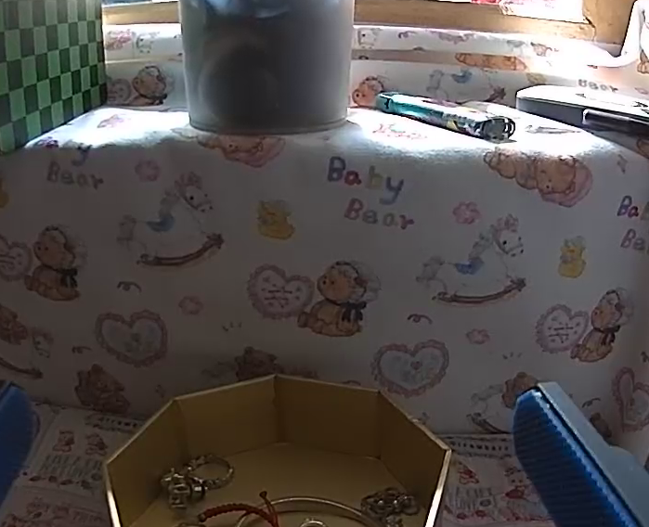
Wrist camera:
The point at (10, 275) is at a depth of 24.7 cm.
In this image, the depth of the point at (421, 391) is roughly 27.1 cm.
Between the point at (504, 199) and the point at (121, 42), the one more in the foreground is the point at (504, 199).
